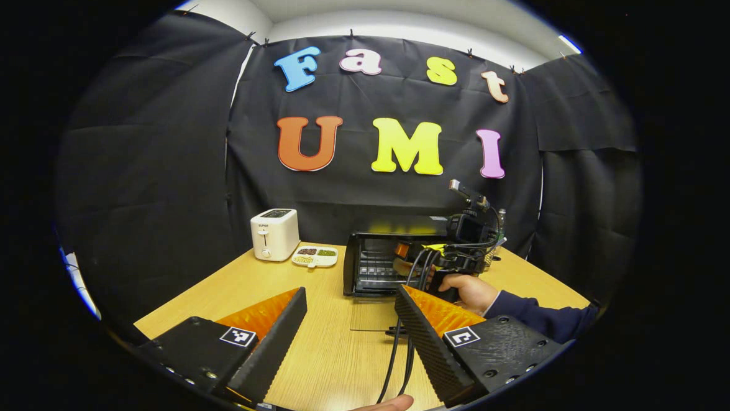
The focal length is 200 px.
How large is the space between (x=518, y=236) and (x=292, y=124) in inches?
51.87

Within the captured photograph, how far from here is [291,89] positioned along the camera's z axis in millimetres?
751

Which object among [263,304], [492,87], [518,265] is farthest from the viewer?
[492,87]

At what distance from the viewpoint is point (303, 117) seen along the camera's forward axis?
778 millimetres

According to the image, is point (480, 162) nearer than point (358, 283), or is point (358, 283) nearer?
point (358, 283)

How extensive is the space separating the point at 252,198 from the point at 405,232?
29.70 inches

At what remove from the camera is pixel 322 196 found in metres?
0.829

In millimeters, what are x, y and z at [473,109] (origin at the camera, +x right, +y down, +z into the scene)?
(572, -561, 802)

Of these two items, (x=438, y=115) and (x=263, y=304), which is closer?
(x=263, y=304)

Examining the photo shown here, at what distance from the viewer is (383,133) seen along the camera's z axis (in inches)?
31.68

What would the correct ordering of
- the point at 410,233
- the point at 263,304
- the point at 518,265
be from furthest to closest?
the point at 518,265 → the point at 410,233 → the point at 263,304

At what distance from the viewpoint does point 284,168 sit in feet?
2.645

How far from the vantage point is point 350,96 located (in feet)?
2.547

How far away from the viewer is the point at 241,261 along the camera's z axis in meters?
0.512

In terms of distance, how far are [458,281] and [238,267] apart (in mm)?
560

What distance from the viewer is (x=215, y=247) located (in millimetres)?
700

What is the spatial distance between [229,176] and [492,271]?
113.5 cm

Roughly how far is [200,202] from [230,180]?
20.1 centimetres

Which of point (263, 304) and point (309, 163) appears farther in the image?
point (309, 163)

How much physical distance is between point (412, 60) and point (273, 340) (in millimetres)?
1201

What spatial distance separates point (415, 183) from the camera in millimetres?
833

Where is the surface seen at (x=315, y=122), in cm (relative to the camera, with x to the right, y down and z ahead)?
(-21.2, -41.3, 78.5)

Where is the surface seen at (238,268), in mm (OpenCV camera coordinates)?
(-364, 210, 467)
